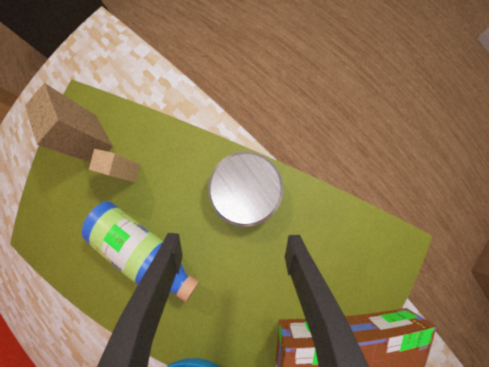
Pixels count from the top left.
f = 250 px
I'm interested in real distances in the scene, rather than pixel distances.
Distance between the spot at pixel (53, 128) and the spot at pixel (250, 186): 23.0 centimeters
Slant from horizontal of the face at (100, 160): 0 deg
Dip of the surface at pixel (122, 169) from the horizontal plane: 90 deg
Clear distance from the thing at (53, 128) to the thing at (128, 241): 7.3 centimeters
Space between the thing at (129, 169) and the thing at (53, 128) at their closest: 2.7 centimeters
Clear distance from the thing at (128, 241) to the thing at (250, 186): 6.8 centimeters
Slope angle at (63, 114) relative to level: 90 deg
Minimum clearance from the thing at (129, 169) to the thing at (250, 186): 10.5 centimeters
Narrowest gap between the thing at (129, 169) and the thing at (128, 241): 3.2 centimeters
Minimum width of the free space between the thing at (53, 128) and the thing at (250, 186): 15.9 centimeters
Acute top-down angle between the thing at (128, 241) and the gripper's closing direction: 31 deg
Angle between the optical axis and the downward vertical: 7 deg
